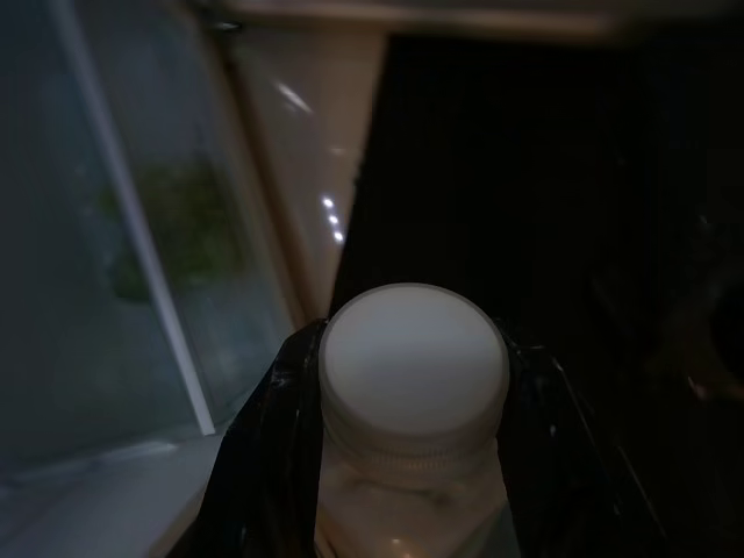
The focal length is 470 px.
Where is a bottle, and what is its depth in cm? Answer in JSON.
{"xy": [414, 371], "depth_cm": 8.3}
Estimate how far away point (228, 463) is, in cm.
6.7
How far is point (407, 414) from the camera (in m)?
0.076
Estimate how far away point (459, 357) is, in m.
0.085
